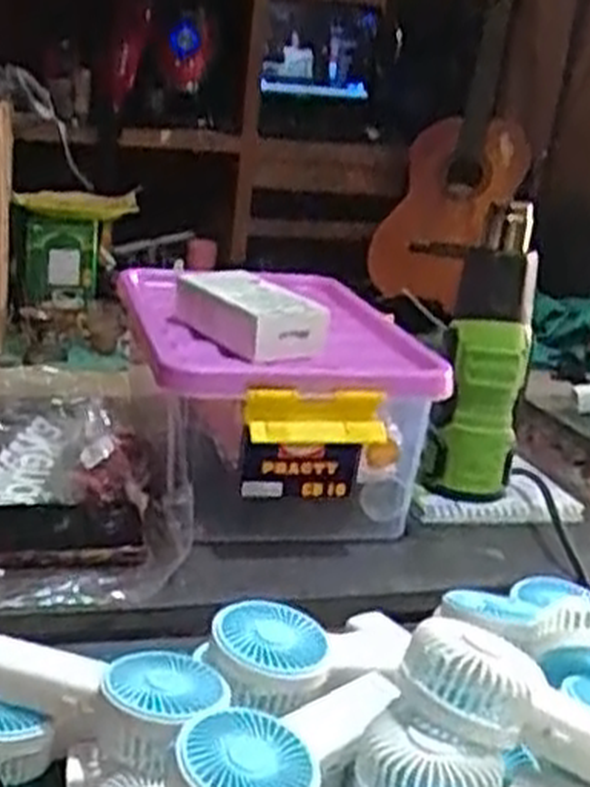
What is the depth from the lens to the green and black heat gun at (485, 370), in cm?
87.5
